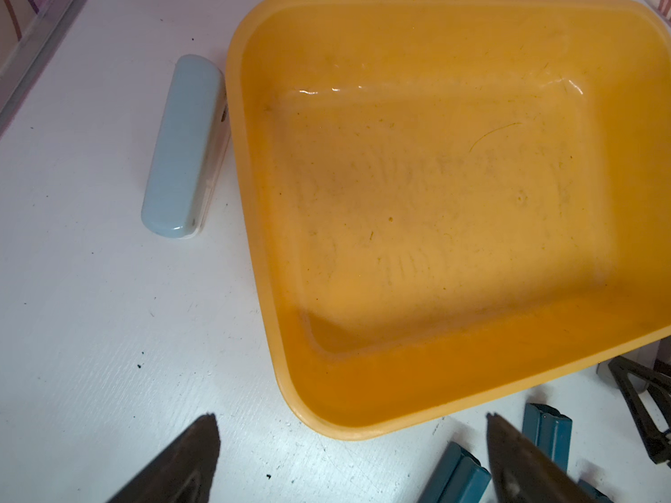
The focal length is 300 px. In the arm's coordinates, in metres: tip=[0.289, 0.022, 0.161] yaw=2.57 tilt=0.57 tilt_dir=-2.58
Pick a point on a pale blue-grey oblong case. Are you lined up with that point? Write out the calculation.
Pale blue-grey oblong case: pixel (184, 149)
Where the gripper would land: (298, 341)
Offset right in the picture ~ -0.073 m
Offset up in the picture ~ 0.119 m
Picture right, in the arm's axes = (cos(yaw), sin(yaw)) = (cos(2.57), sin(2.57)) = (-0.841, 0.541)
Picture up, in the arm's axes = (-sin(yaw), cos(yaw)) = (-0.541, -0.841)
Move = offset right * picture right + offset up * picture up = -0.073 * (-0.841, 0.541) + 0.119 * (-0.541, -0.841) = (-0.003, -0.140) m
New position = tip + move = (0.289, 0.022) + (-0.003, -0.140) = (0.286, -0.118) m
Distance to move = sqrt((-0.003)**2 + (-0.140)**2) = 0.140 m
Lined up (within 0.02 m)? 0.140 >= 0.02, so no
